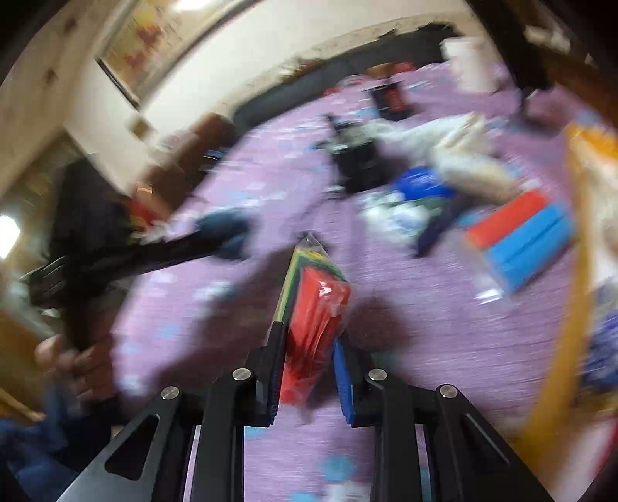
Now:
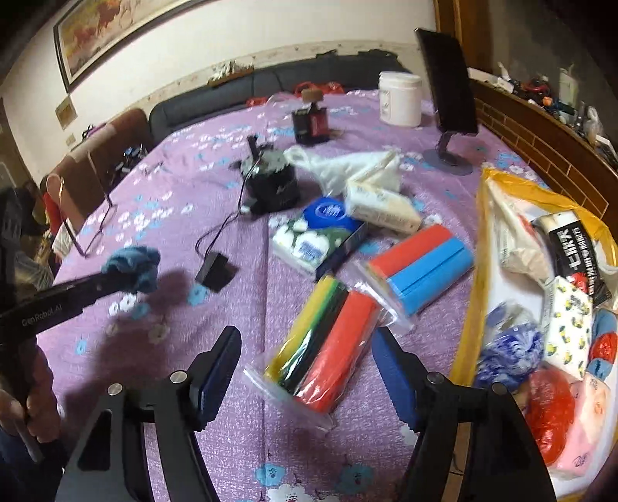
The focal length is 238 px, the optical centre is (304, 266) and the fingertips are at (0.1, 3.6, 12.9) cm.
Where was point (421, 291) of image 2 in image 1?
[524, 264]
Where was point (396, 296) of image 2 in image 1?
[497, 270]
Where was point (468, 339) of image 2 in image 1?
[573, 323]
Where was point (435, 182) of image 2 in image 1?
[526, 146]
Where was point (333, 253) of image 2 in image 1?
[432, 223]
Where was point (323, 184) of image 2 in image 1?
[411, 154]
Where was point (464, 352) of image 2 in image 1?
[570, 339]
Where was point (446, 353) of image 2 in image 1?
[553, 340]
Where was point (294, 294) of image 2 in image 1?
[395, 270]
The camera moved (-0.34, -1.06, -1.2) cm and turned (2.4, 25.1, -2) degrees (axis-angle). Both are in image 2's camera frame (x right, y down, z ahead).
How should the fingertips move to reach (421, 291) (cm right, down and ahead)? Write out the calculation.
In image 1: (524, 264)
Lens distortion: too large to triangulate
Estimated depth: about 15.3 cm
Right of the camera: about 8.2 cm
Down from the camera: about 1.8 cm
From the fingertips = (right, down, depth) - fingertips = (8.2, 1.8, 15.3) - (0.1, 3.6, 12.9) = (8.1, -1.8, 2.4) cm
Between the fingers? no
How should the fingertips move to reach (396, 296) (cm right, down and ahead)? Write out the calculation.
In image 1: (497, 270)
Lens distortion: too large to triangulate
Estimated depth: about 15.6 cm
Right of the camera: about 6.3 cm
Down from the camera: about 2.1 cm
From the fingertips = (right, down, depth) - fingertips = (6.3, 2.1, 15.6) - (0.1, 3.6, 12.9) = (6.2, -1.5, 2.7) cm
Between the fingers? no
